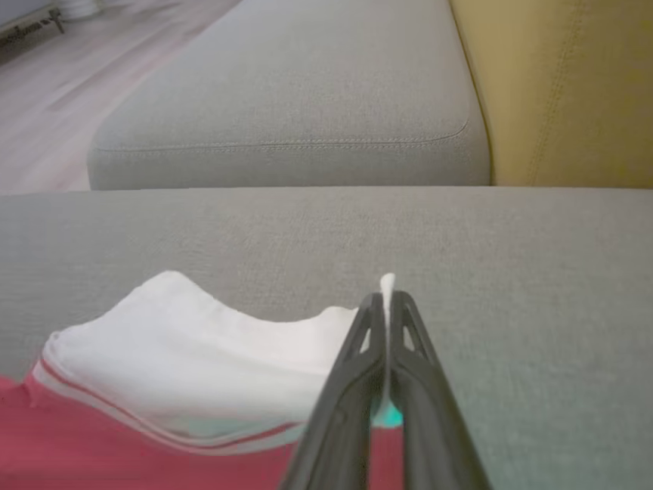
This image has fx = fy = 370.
Query: Checking: how far is the spot at pixel (x=499, y=72) from my camera right now (inches)?
Result: 18.1 inches
Query: Not the pixel distance, the real one: how far is the spot at pixel (x=552, y=294) from the spot at pixel (x=116, y=242) (inches)?
Result: 12.2 inches
Query: Which is closer to the camera if you compare the spot at pixel (x=23, y=9) and the spot at pixel (x=269, y=310)?
Result: The spot at pixel (x=269, y=310)
Query: What is the distance between the spot at pixel (x=23, y=9) and the spot at pixel (x=527, y=232), measured point to point (inches)?
Result: 128.7 inches
Query: what's the real distance the spot at pixel (x=499, y=72) to the spot at pixel (x=269, y=310)
Report lengths in inches.
Result: 16.9 inches
